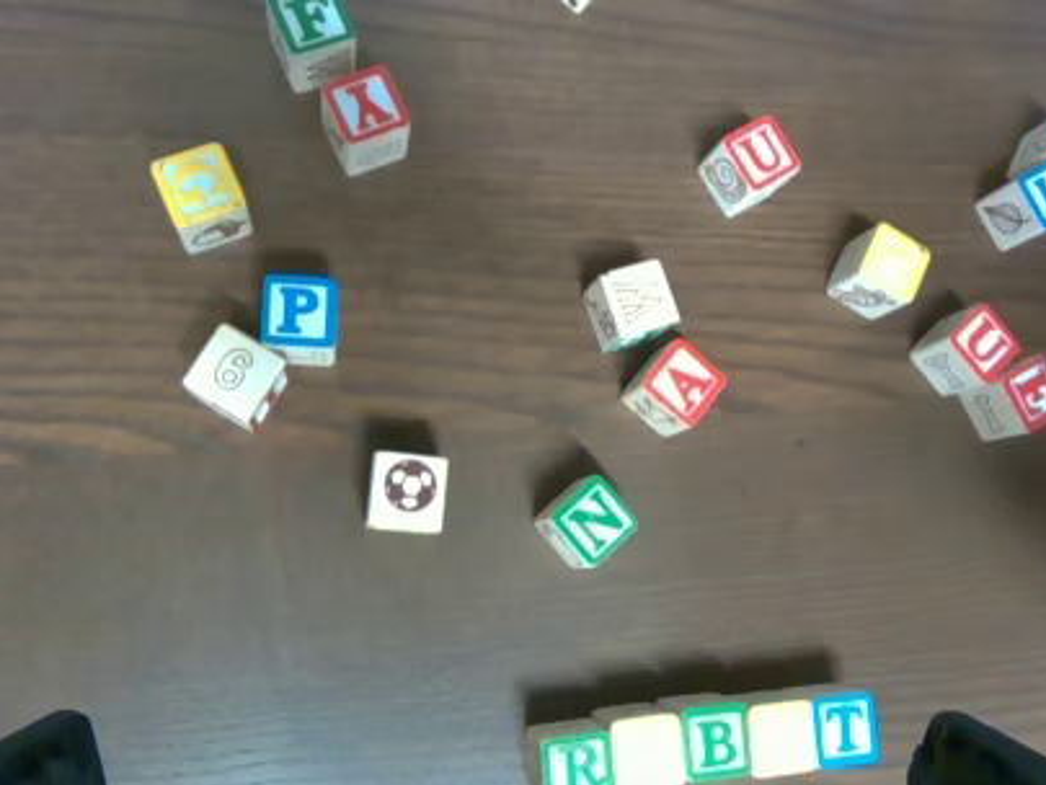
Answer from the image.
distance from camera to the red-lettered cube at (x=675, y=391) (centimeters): 36.7
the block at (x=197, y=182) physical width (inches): 1.1
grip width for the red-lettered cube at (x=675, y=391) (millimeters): 39
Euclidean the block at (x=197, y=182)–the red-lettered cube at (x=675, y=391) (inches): 8.6
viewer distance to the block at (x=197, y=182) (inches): 13.4
